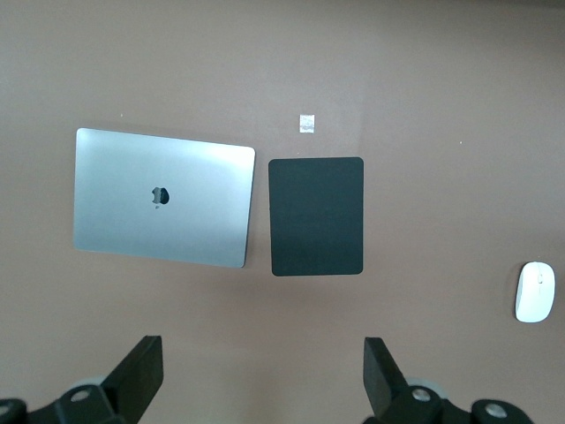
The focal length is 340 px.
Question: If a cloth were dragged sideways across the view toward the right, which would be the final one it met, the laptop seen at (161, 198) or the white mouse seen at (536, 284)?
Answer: the white mouse

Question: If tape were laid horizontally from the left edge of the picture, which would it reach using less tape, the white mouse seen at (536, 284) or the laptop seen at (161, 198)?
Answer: the laptop

